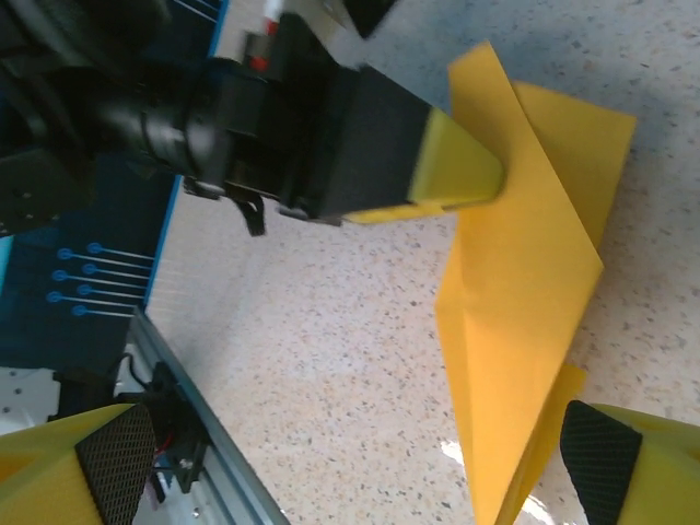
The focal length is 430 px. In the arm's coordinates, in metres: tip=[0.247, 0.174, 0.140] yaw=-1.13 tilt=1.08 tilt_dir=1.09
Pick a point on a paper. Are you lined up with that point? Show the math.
Paper: pixel (523, 270)
Spot straight below the gripper: (599, 415)
Offset right in the image ≈ 0.000 m
Offset up in the image ≈ 0.053 m
Image right, in the arm's axes = (cos(yaw), sin(yaw)) = (cos(-1.13), sin(-1.13)) = (0.427, -0.904)
Image up, in the arm's axes = (-sin(yaw), cos(yaw)) = (0.904, 0.427)
Move = offset right × image right + offset up × image up = 0.000 × (0.427, -0.904) + 0.053 × (0.904, 0.427) = (0.048, 0.023) m
Target = tip + move = (0.247, 0.174) + (0.048, 0.023) = (0.295, 0.197) m
Distance to move = √(0.048² + 0.023²) = 0.053 m
Lined up (within 0.02 m)? 0.053 ≥ 0.02, so no
